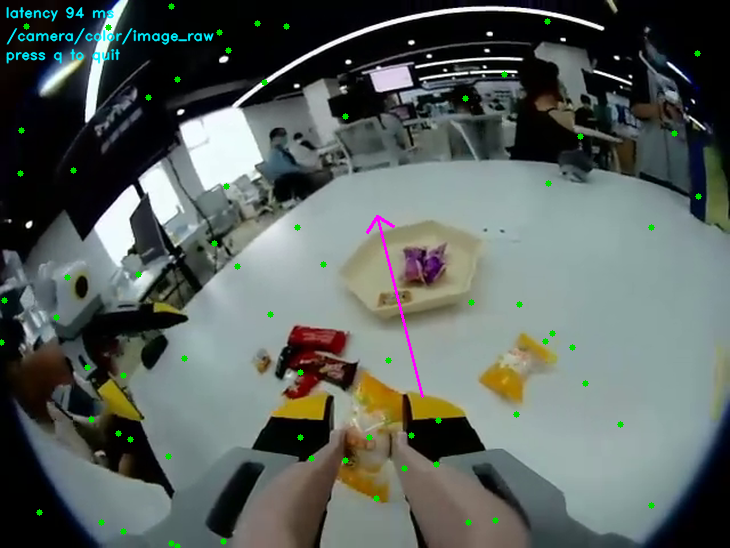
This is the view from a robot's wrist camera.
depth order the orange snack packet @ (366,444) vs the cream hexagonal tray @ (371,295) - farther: The cream hexagonal tray.
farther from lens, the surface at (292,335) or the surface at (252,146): The surface at (252,146).
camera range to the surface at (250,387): 27 cm.
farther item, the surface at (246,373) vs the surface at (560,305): The surface at (246,373).
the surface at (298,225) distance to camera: 70 cm.
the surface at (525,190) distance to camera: 50 cm.
